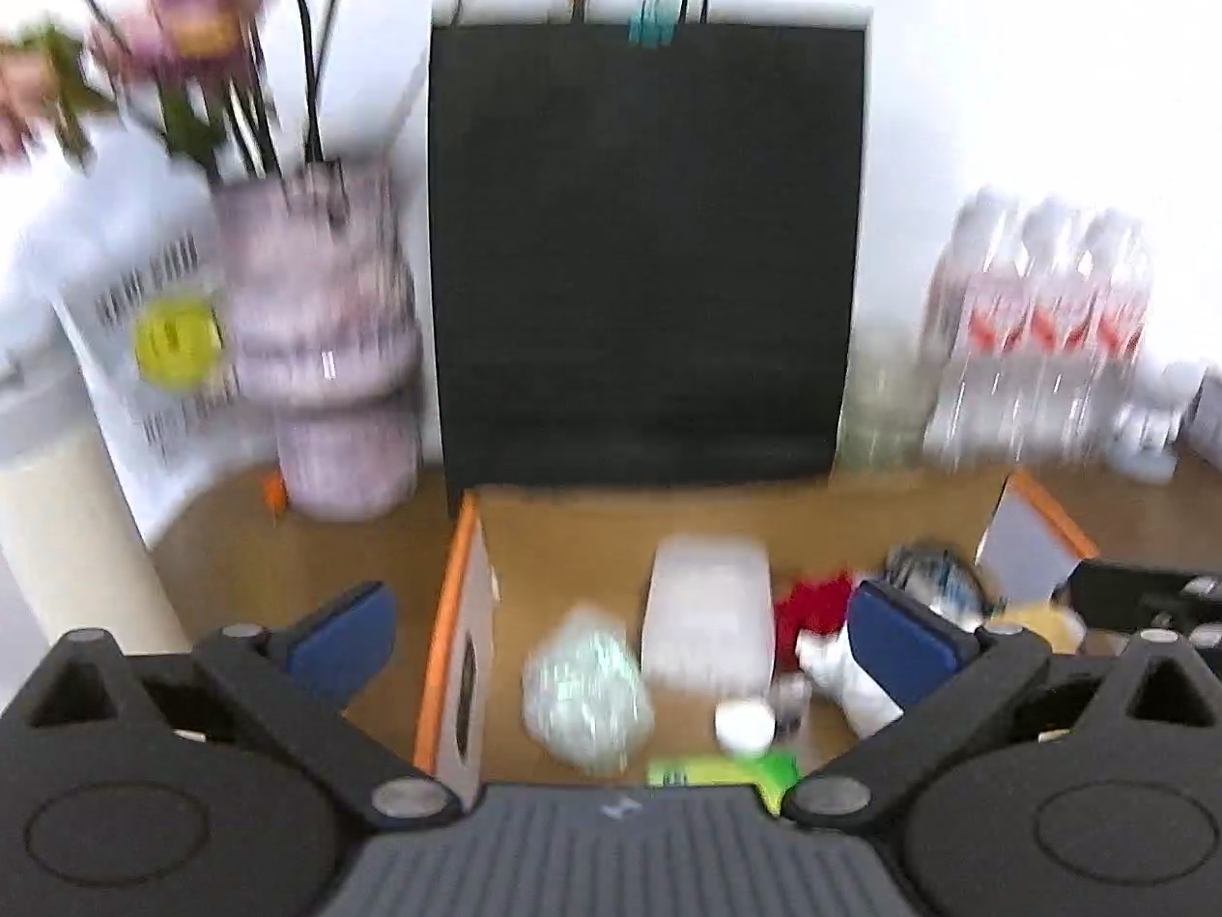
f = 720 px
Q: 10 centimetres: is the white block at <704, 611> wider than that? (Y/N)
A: N
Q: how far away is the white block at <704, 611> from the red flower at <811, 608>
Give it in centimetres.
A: The red flower at <811, 608> and the white block at <704, 611> sit about 5.2 centimetres from each other.
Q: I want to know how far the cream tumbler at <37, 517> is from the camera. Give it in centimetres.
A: From where the picture was taken, the cream tumbler at <37, 517> is about 19.3 centimetres away.
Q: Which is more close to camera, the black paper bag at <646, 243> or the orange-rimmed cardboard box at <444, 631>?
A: When the black paper bag at <646, 243> and the orange-rimmed cardboard box at <444, 631> are compared by distance to the camera, the closer is the orange-rimmed cardboard box.
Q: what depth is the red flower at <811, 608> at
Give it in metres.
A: The red flower at <811, 608> has a depth from the camera of 0.330 metres.
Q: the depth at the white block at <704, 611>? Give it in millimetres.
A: The distance between the lens and the white block at <704, 611> is 341 millimetres.
